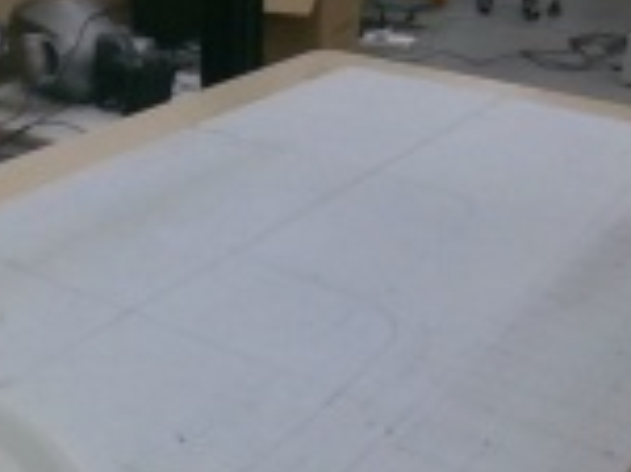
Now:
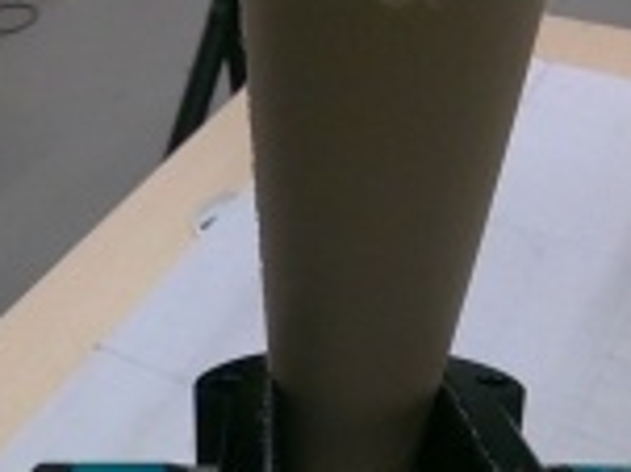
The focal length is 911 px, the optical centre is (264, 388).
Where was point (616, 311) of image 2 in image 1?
[560, 261]
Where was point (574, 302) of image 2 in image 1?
[510, 250]
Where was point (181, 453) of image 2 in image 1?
out of view
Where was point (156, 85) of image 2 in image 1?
hidden
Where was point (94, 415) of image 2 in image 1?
out of view
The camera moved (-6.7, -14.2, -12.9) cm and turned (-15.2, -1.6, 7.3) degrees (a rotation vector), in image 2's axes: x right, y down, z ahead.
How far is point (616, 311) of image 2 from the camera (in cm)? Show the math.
In image 1: (560, 261)
Lens distortion: small
Corrected for the turn = (560, 261) rotated by (15.2, 1.6, -7.3) degrees = (578, -47)
Disparity in y = -47 − 311 = -358 px
Pixels from centre = -47 − 388 = -435 px
Depth = (focal length × move down − pixels from centre × move ahead) / disparity = (911 × (-14.2) − (-435) × (-12.9)) / (-358) = (-12936.2 − 5611.5) / (-358) = -18547.7 / (-358) = 51.8 cm
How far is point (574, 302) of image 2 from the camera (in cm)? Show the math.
In image 1: (510, 250)
Lens distortion: small
Corrected for the turn = (510, 250) rotated by (15.2, 1.6, -7.3) degrees = (522, -52)
Disparity in y = -52 − 302 = -354 px
Pixels from centre = -52 − 388 = -440 px
Depth = (focal length × move down − pixels from centre × move ahead) / disparity = (911 × (-14.2) − (-440) × (-12.9)) / (-354) = (-12936.2 − 5676) / (-354) = -18612.2 / (-354) = 52.6 cm
